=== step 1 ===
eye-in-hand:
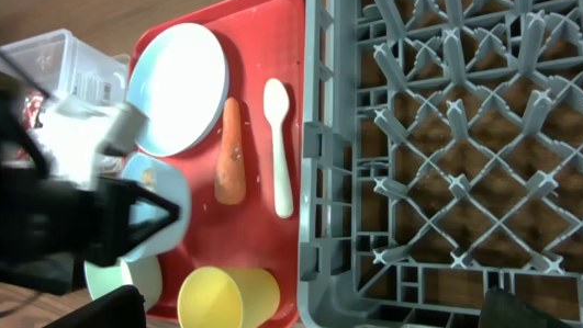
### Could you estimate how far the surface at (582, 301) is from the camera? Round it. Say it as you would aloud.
twenty-five centimetres

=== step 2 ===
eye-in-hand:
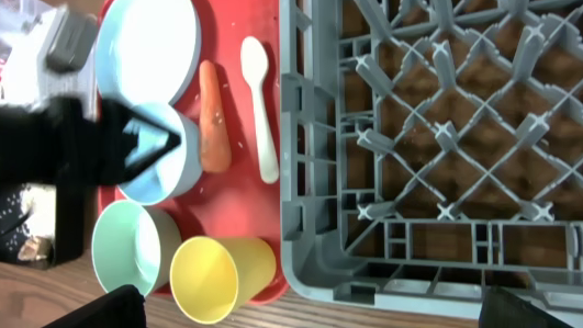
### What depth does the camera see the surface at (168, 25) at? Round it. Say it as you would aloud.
forty-six centimetres

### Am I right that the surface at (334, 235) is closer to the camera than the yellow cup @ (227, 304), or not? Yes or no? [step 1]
yes

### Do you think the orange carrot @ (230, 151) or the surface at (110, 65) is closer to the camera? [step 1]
the orange carrot @ (230, 151)

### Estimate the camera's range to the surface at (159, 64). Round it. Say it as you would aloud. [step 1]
fifty-three centimetres

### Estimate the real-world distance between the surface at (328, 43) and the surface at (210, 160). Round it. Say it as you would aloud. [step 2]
seventeen centimetres

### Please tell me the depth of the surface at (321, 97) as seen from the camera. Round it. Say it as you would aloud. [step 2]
thirty-two centimetres

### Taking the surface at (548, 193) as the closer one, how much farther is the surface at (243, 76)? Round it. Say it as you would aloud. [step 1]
twenty-one centimetres

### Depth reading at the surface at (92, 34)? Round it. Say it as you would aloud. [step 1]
sixty-five centimetres

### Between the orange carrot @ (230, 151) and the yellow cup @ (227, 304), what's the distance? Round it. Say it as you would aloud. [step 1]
seventeen centimetres

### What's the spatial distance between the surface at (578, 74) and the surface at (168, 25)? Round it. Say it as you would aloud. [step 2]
forty-four centimetres

